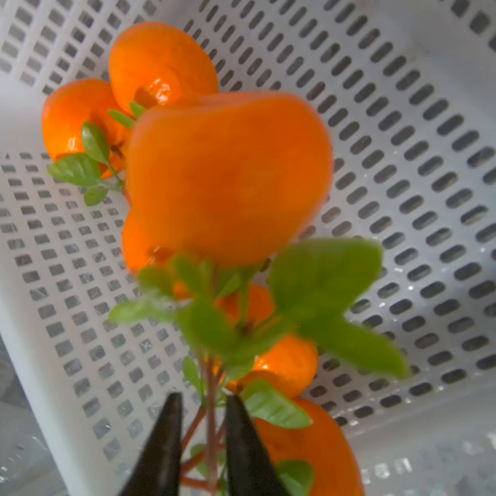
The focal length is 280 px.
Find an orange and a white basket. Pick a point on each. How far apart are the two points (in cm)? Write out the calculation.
Orange: pixel (162, 69), depth: about 13.4 cm
White basket: pixel (462, 95), depth: about 12.7 cm
Gap across the image: about 14.0 cm
Depth gap = 13.4 - 12.7 = 0.7 cm
Straight-line distance = sqrt(gap across the image^2 + depth gap^2) = sqrt(14.0^2 + 0.7^2) = 14.0 cm
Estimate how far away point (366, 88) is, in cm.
14.6
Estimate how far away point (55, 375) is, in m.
0.136
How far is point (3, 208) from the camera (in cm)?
16.1
